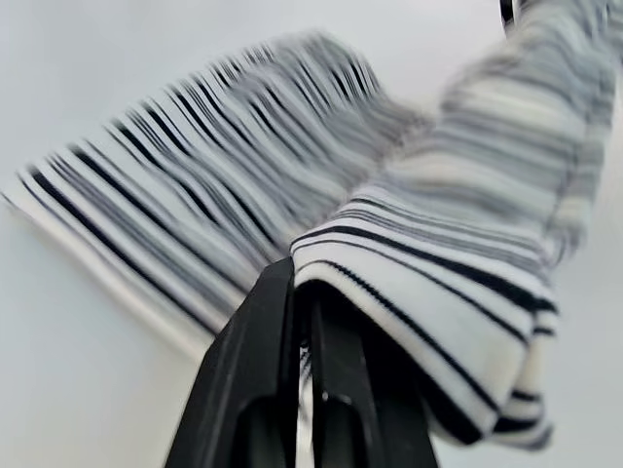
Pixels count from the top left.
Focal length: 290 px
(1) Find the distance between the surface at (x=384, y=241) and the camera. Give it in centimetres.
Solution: 7.6cm.
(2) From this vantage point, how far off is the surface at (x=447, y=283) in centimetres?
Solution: 6.3cm.
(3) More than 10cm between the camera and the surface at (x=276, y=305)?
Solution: No.
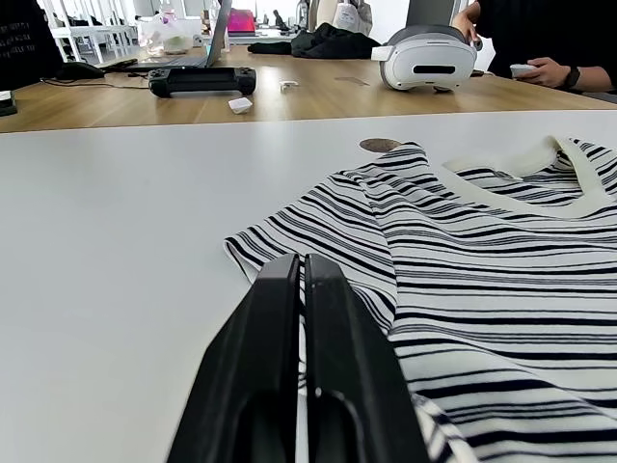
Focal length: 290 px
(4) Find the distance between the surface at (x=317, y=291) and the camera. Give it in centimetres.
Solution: 7.0cm.
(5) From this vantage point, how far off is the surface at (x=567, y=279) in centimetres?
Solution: 17.1cm.
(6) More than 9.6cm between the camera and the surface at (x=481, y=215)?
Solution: Yes.
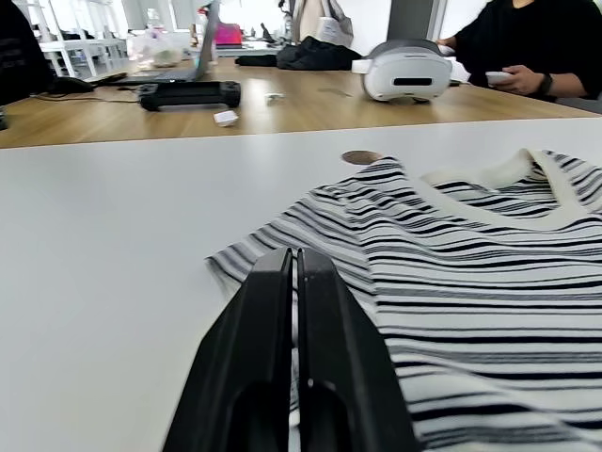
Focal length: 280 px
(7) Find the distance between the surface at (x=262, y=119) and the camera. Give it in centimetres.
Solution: 51.5cm.
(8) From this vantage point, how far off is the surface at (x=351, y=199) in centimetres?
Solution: 26.2cm.
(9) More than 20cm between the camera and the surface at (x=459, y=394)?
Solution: No.
